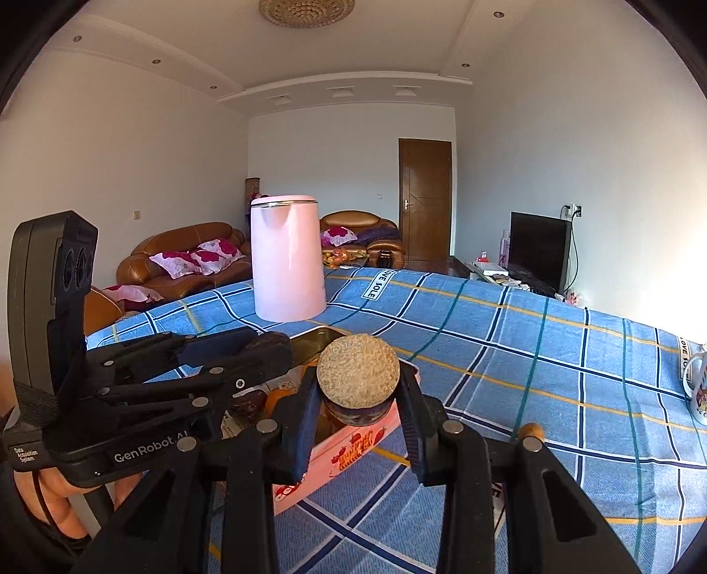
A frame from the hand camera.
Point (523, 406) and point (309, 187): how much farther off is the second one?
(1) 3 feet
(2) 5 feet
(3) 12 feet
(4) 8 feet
(3) 12 feet

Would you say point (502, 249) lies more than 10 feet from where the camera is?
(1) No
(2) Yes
(1) No

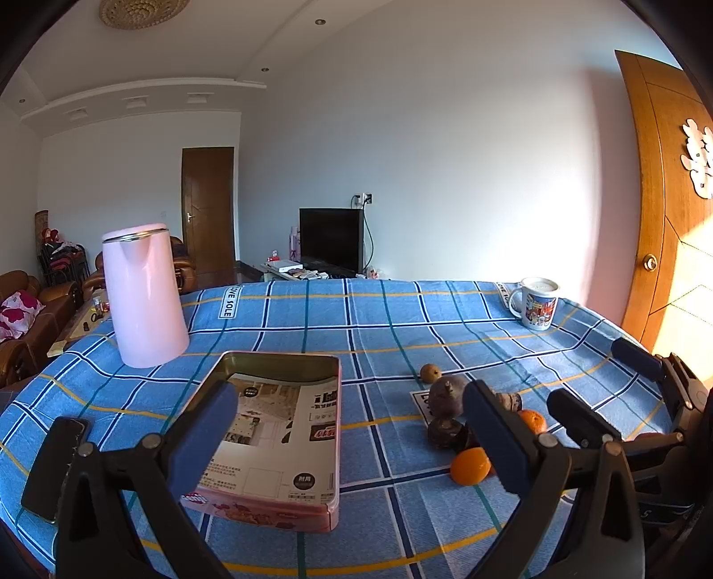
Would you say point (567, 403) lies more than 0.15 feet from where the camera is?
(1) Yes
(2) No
(1) Yes

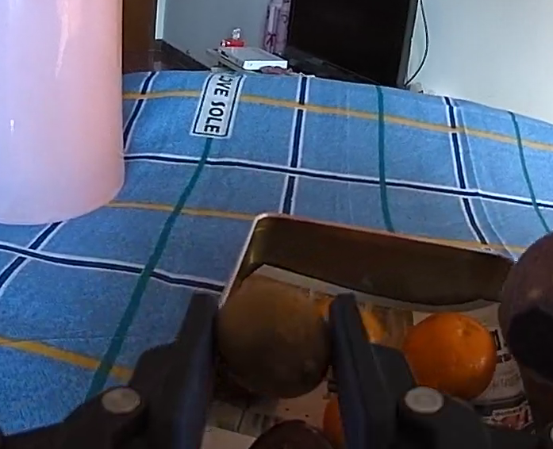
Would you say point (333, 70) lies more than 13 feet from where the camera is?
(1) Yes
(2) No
(2) No

